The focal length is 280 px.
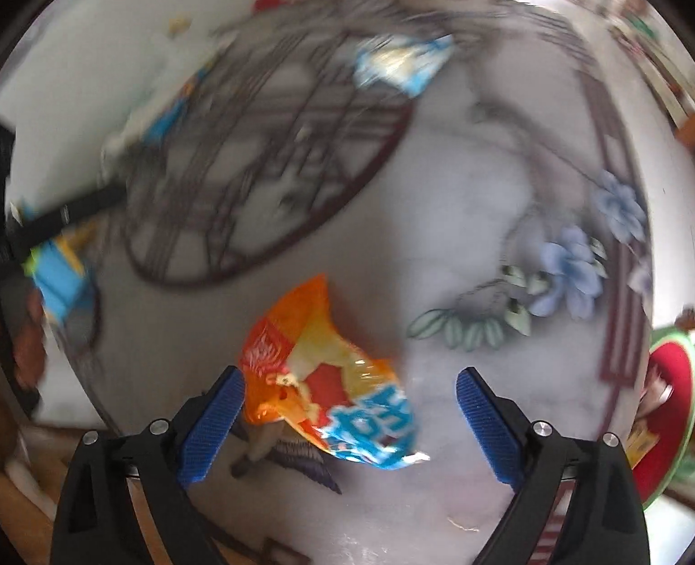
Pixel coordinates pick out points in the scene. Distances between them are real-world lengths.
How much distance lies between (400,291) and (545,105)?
0.238m

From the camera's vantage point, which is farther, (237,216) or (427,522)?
(237,216)

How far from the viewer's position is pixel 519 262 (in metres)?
0.157

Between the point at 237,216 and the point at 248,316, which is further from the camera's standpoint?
the point at 237,216

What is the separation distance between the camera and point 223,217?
233mm

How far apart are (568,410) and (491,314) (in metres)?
0.088

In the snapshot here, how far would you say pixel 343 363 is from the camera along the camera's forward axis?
0.116 m

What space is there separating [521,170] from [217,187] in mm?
272

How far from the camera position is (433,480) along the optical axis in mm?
138

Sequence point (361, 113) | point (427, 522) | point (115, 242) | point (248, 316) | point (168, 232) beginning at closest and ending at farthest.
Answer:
point (427, 522) < point (248, 316) < point (361, 113) < point (168, 232) < point (115, 242)

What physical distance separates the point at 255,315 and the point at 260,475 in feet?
0.410

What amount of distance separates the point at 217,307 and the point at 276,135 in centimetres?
17.3

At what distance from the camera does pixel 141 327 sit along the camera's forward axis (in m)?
0.237

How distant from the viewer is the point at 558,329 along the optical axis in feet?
0.458

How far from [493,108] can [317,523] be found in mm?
370

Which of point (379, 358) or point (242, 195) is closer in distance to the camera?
point (379, 358)

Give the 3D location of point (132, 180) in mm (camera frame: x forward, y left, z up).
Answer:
(327, 345, 168)

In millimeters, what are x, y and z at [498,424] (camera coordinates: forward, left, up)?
(71, -48, -45)

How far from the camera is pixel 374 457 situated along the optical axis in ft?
0.291

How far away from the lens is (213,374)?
0.197 metres

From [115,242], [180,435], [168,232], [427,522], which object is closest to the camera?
[180,435]

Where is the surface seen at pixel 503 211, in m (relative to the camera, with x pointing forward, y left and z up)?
(0.168, -0.107, 0.050)

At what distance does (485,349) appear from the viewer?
5.96 inches
